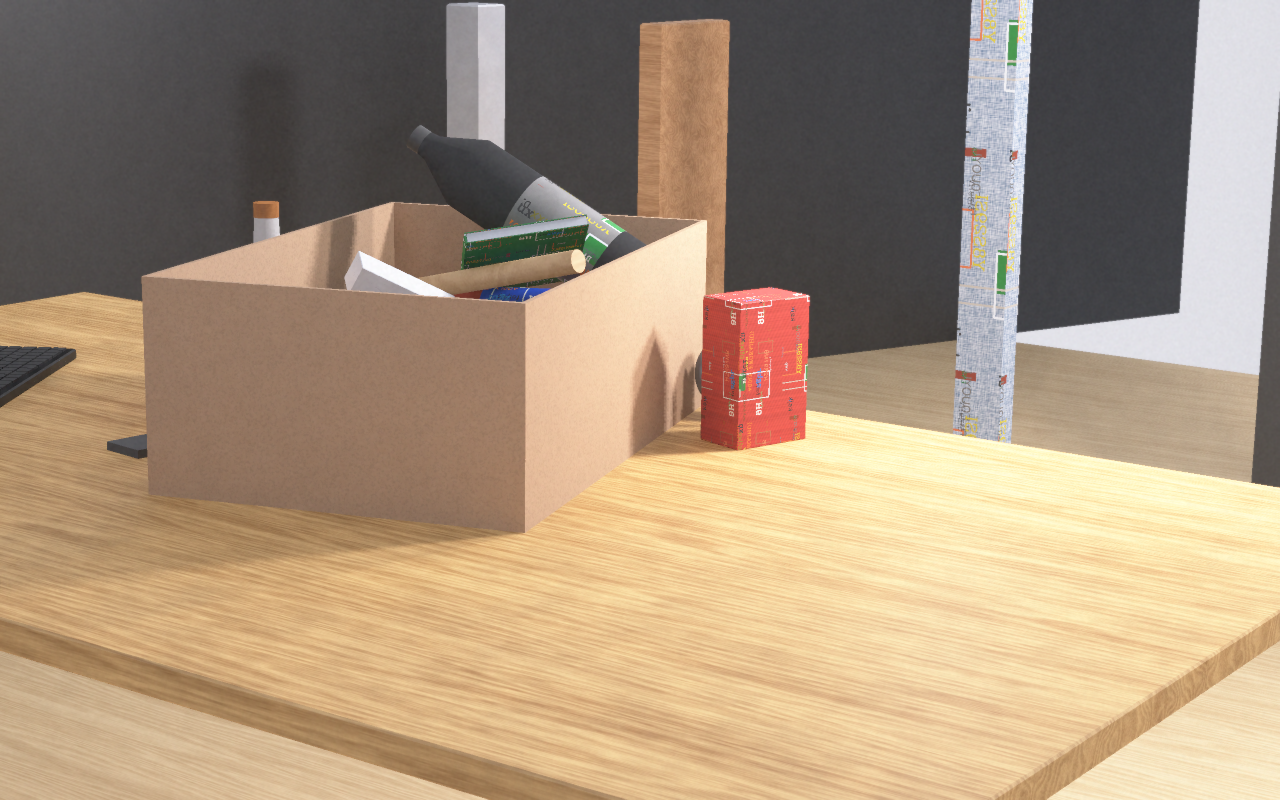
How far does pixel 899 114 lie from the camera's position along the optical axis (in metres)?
6.90

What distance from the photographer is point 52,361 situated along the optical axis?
2.86 meters

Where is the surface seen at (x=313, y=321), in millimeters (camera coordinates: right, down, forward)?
(-312, -75, 2203)

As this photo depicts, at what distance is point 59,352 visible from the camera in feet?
9.54

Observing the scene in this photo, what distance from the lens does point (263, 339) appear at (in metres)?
2.22

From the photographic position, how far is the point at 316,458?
2232mm

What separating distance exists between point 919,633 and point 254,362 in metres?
0.73

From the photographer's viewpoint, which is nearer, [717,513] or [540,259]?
[717,513]

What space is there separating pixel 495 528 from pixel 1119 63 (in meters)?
5.56

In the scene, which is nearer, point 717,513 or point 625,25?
point 717,513

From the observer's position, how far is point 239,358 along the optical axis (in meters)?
2.24

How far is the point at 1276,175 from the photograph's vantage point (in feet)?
14.46

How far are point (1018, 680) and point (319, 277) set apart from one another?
1.12m

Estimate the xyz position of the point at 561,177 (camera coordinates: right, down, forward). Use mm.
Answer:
(-214, -607, 6292)

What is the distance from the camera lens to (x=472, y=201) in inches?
103.00

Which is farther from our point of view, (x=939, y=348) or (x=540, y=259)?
(x=939, y=348)

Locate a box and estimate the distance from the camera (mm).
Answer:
[754,367], 2505 mm

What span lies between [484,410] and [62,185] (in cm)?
361.7
